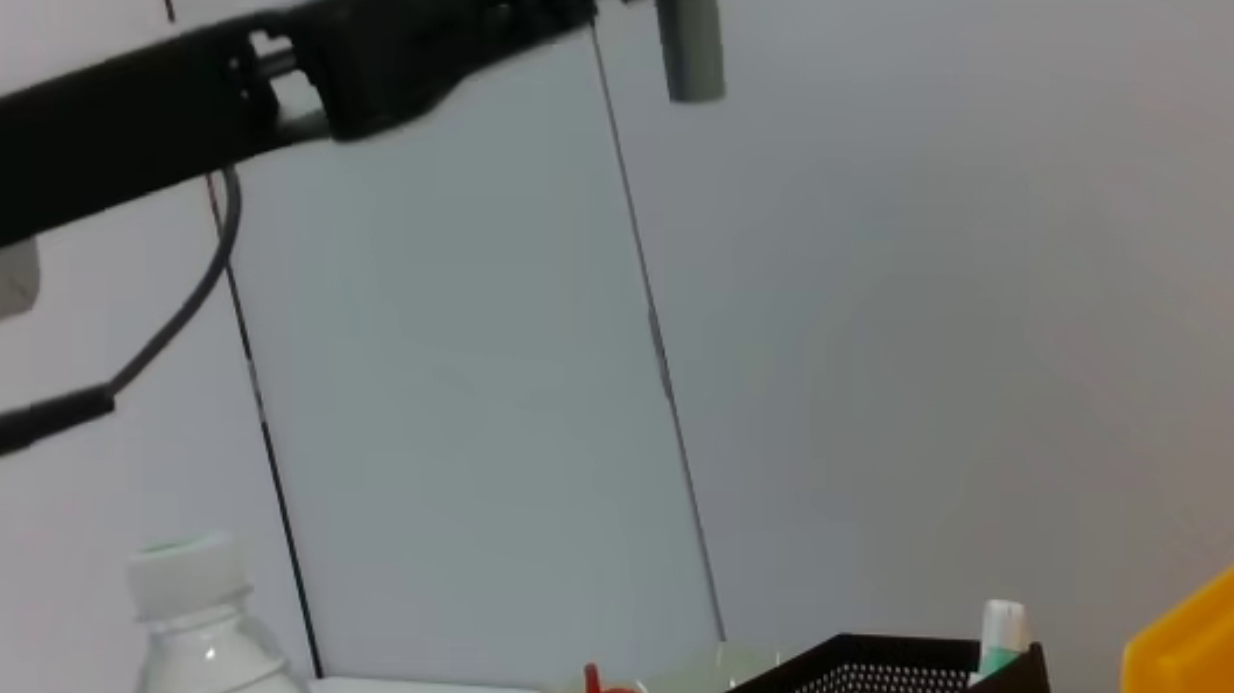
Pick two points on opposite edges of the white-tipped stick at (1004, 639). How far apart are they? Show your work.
Actual span ≈ 1.7 cm
Edges: (1000, 668), (1011, 601)
Span in pixels = √((1011 - 1000)² + (668 - 601)²) = 68 px
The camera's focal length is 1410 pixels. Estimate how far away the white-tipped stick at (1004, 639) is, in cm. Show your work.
Depth = focal length · actual span / span in pixels = 1410 · 1.7 / 68 = 35.2 cm
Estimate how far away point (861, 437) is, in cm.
65.6
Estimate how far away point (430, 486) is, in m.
0.89
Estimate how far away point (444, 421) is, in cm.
86.5
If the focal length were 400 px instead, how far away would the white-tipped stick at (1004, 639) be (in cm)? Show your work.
Depth = focal length · actual span / span in pixels = 400 · 1.7 / 68 = 10.0 cm
